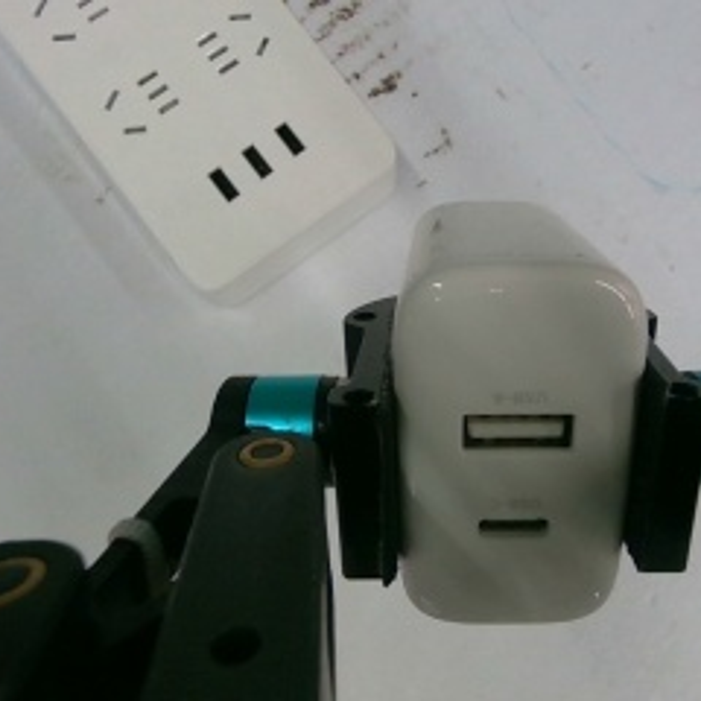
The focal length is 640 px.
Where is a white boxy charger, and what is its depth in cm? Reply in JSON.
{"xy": [521, 322], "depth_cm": 8.2}
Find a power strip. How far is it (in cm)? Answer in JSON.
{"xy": [238, 141], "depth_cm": 22.1}
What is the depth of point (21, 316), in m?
0.236
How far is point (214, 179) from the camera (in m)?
0.219
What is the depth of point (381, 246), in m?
0.251
